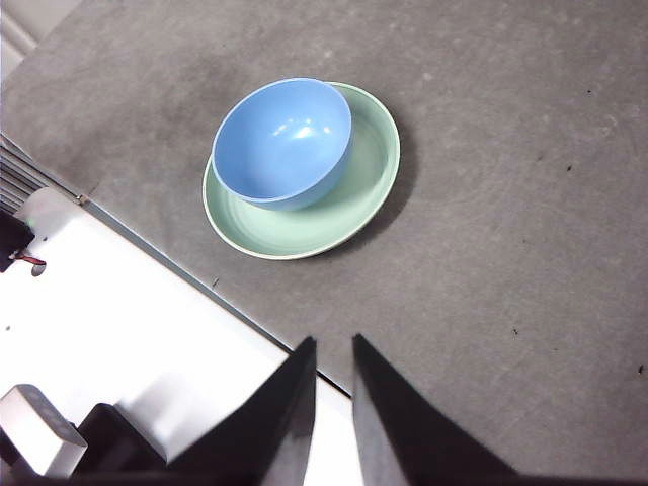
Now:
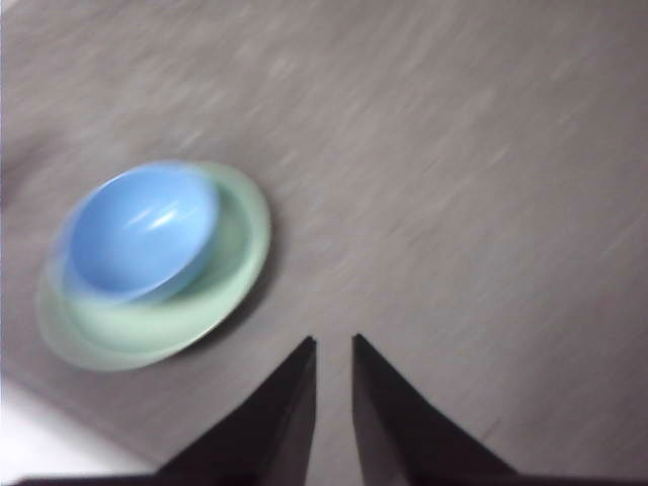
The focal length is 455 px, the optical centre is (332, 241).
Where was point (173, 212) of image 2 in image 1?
[313, 124]
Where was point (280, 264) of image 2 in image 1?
[414, 184]
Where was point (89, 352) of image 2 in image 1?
[233, 250]
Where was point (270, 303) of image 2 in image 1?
[402, 221]
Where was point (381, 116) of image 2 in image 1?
[534, 33]
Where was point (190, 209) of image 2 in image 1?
[329, 123]
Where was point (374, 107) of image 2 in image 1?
[527, 23]
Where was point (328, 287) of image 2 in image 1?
[462, 210]
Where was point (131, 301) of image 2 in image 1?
[276, 204]
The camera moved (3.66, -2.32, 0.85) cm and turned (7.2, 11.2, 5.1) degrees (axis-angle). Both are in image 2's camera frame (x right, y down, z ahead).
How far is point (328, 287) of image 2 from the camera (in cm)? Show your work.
In image 1: (462, 210)
Lens distortion: small
Corrected for the turn = (462, 210) rotated by (-7.2, -11.2, -5.1) degrees = (369, 260)
Parallax in x = 369 - 328 = 41 px
Pixels from centre = 369 - 332 = 37 px
Depth = (focal length * move right - pixels from centre * move ahead) / parallax = (455 * 3.66 - 37 * 0.85) / 41 = (1665.3 - 31.45) / 41 = 1633.85 / 41 = 39.8 cm
